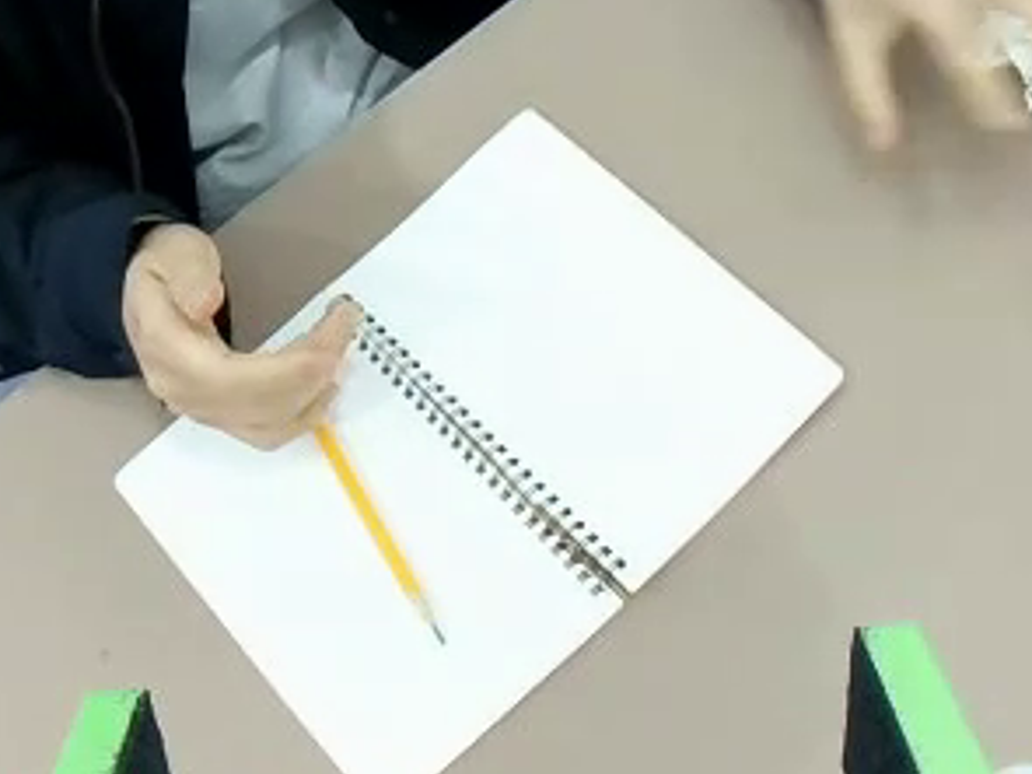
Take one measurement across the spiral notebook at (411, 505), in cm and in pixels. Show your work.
Physical span ≈ 28.1 cm
Endpoints: (246, 654), (697, 250)
Span in pixels = √((697 - 246)² + (654 - 250)²) = 605 px
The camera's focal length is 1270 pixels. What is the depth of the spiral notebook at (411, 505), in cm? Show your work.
Depth = focal length × physical span / span in pixels = 1270 × 28.1 / 605 = 59.0 cm
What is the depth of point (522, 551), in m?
0.550
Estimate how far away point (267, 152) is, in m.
0.826
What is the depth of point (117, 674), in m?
0.564
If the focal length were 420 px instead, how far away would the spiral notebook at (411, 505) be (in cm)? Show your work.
Depth = focal length × physical span / span in pixels = 420 × 28.1 / 605 = 19.5 cm
